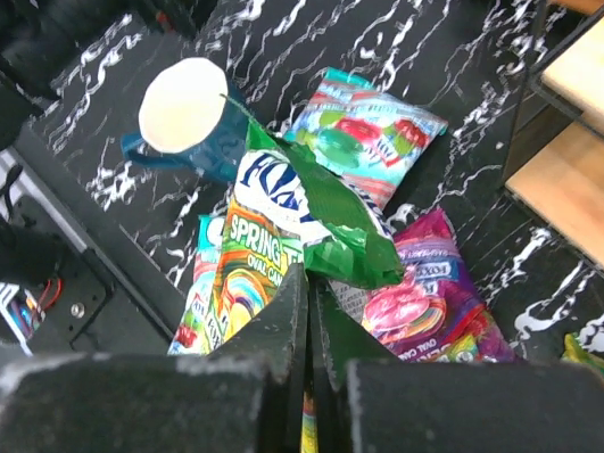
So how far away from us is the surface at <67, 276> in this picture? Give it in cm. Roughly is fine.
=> roughly 49 cm
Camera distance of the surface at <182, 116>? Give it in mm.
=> roughly 363 mm
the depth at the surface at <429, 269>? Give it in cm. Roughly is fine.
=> roughly 34 cm
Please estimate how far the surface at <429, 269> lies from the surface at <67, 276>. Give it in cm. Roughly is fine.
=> roughly 38 cm
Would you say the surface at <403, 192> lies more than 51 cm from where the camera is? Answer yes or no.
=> no
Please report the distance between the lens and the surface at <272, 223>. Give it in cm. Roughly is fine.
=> roughly 16 cm
